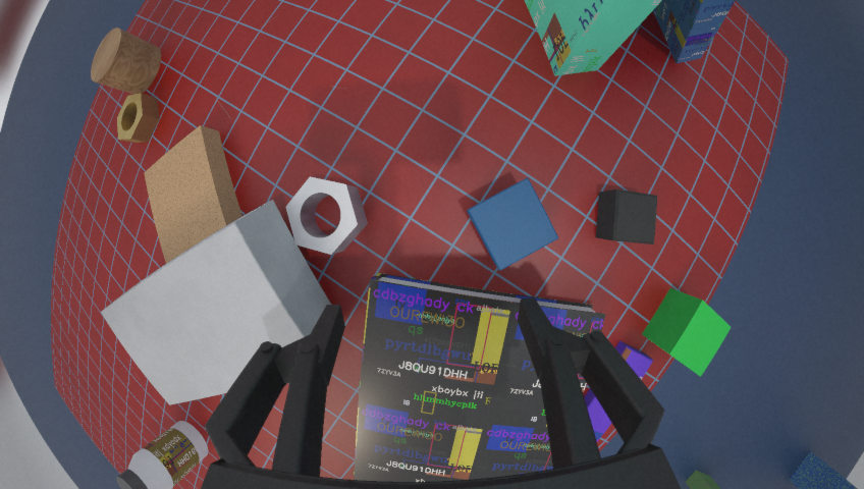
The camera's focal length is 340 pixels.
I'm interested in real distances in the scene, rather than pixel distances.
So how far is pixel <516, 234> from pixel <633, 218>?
~6.6 cm

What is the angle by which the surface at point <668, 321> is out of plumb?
~0°

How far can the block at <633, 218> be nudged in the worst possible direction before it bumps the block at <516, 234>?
~3.2 cm

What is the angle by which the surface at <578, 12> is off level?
~90°

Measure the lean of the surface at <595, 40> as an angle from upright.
~0°

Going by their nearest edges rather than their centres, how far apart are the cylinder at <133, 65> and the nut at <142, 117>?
~1.0 cm

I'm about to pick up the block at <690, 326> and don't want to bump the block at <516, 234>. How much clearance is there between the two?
~9.5 cm

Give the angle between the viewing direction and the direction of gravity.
~7°

